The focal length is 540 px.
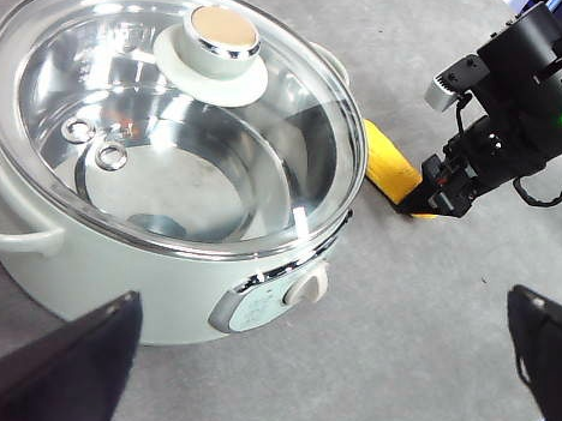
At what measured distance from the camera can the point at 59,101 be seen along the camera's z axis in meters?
0.38

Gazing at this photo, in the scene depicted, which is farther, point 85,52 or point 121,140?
point 121,140

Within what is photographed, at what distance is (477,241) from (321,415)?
275mm

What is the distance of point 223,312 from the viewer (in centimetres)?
33.4

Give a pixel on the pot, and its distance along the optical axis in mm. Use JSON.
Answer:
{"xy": [78, 268], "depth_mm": 309}

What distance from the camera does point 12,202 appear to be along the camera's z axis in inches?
11.73

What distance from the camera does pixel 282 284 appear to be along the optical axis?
1.097ft

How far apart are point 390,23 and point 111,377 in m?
0.76

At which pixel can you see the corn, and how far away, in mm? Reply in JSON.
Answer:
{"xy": [386, 161], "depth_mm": 548}

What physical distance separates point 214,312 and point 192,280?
3.9cm

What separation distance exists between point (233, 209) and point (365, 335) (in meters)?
0.15

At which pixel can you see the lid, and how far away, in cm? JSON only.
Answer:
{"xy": [174, 110], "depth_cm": 45.8}

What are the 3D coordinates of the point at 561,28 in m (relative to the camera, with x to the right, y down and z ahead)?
(0.200, -0.130, 0.373)

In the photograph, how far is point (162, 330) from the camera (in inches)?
13.62

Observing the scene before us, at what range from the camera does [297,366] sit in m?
0.42

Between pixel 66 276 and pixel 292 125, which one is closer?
pixel 66 276

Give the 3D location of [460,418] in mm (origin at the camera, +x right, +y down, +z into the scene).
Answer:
(147, 170, 442)

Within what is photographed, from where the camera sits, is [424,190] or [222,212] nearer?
[222,212]

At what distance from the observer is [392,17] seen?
0.80 meters

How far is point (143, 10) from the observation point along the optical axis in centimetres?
40.4
